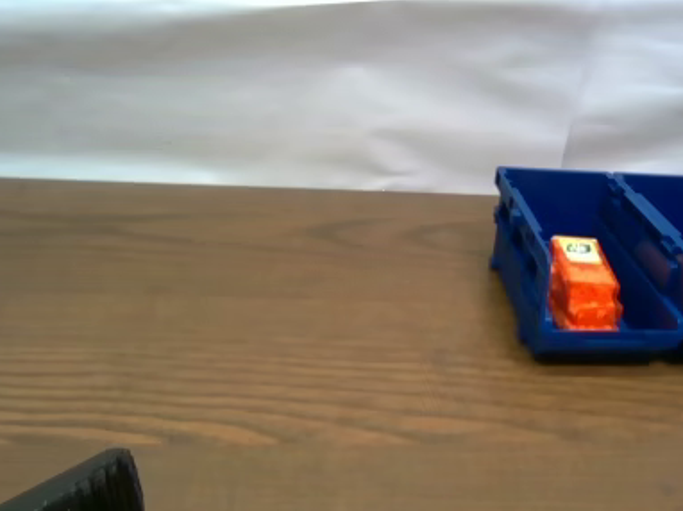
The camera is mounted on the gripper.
Give the lateral move that would center the gripper on the orange candy at (585, 308). (in centimetres)
=> Estimate: 10.6cm right.
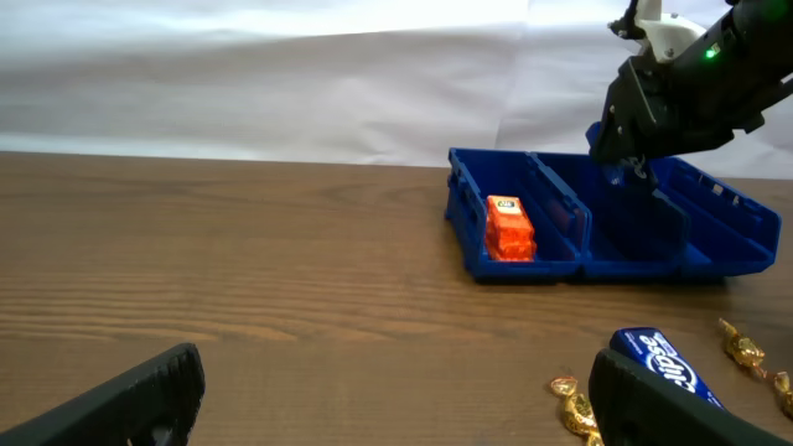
Give the lateral move that would center the gripper on the orange candy at (511, 245). (in centimetres)
=> Estimate: 10.6cm right.
